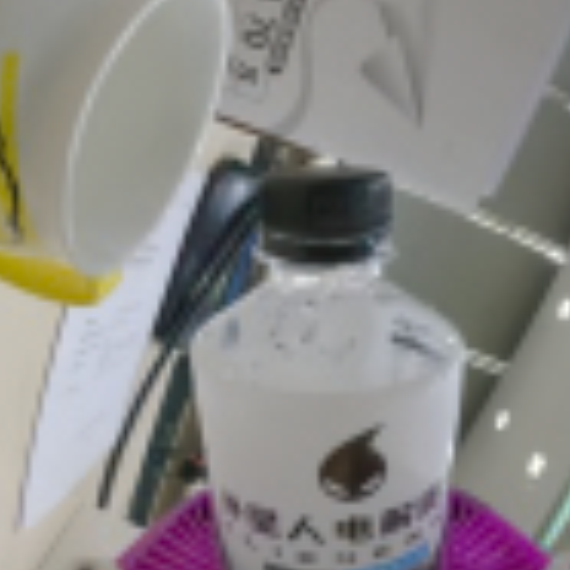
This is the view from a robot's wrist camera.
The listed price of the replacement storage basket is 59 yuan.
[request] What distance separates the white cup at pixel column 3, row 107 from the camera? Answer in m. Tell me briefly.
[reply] Depth: 0.09 metres.
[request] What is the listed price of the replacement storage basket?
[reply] 59 yuan
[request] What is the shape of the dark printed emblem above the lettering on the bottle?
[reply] A teardrop with a pointed tip
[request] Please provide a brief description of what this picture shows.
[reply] The picture shows a tilted view of a bottle with a dark cap and Chinese lettering, surrounded by a white cup-like container, a white box with printed markings, and a purple slatted item.
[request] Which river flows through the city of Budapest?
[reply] The Danube flows through Budapest.
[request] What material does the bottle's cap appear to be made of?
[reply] The cap appears to be made of plastic.
